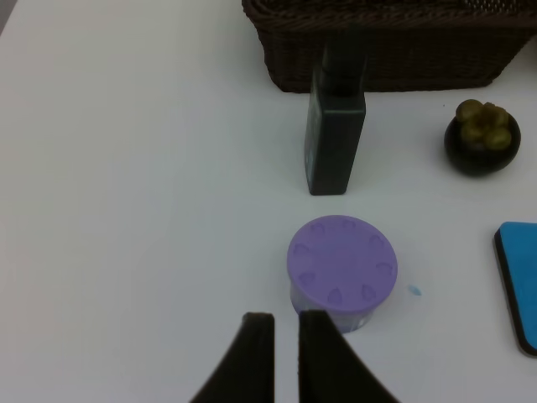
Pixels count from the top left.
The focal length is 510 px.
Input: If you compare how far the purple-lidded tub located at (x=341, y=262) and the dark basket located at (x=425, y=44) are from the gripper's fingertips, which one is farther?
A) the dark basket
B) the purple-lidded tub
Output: A
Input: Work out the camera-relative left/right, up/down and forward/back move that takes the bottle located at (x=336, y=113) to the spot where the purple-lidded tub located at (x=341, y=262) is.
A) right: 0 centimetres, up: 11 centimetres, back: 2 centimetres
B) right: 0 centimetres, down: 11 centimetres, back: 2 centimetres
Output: B
